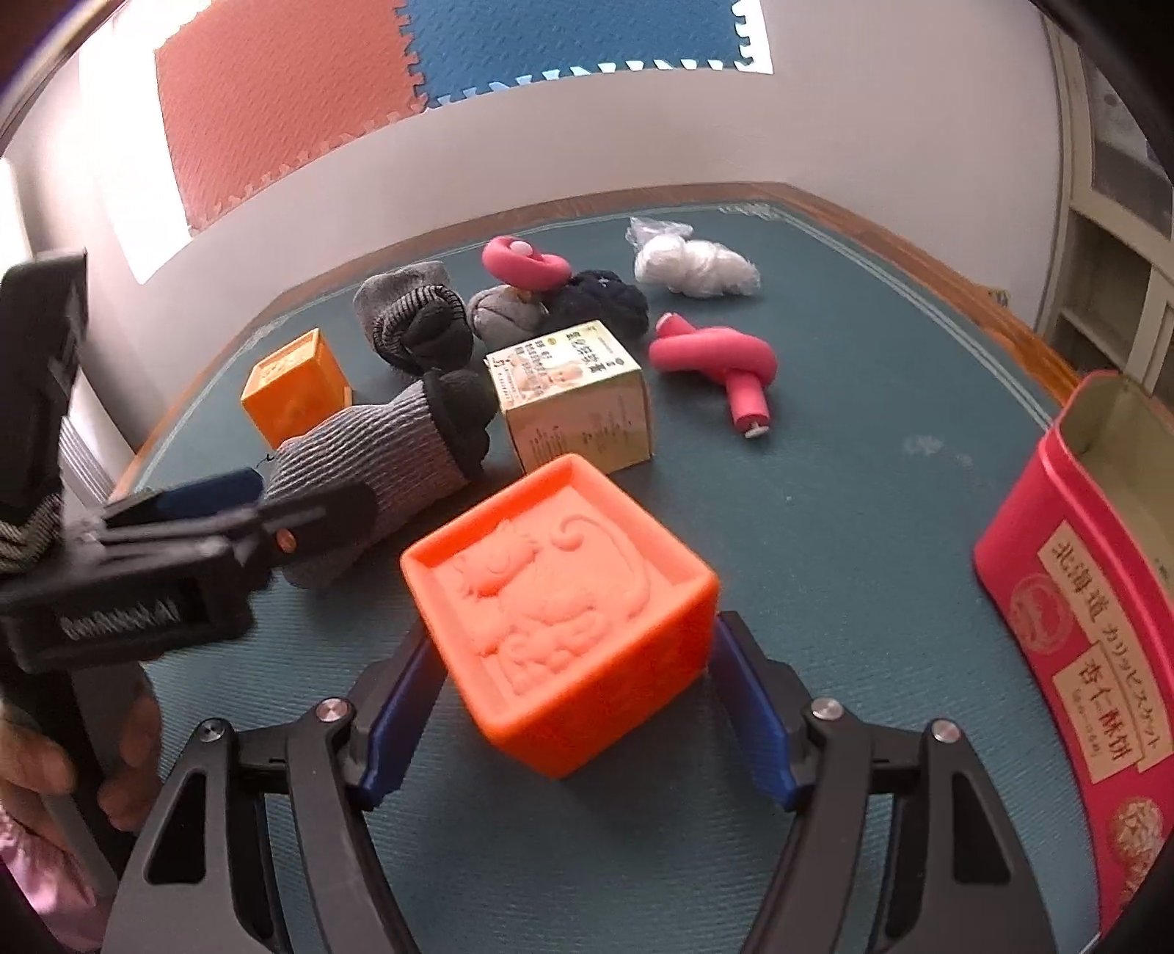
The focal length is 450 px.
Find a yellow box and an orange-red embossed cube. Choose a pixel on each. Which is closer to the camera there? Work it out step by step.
Yellow box: pixel (580, 401), depth ≈ 15.1 cm
Orange-red embossed cube: pixel (558, 624), depth ≈ 8.6 cm
Depths: 8.6 < 15.1
Closer to the camera: orange-red embossed cube
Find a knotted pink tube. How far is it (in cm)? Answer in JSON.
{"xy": [716, 360], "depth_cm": 17.6}
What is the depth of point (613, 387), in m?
0.15
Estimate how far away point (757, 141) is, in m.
0.54
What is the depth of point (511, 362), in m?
0.17
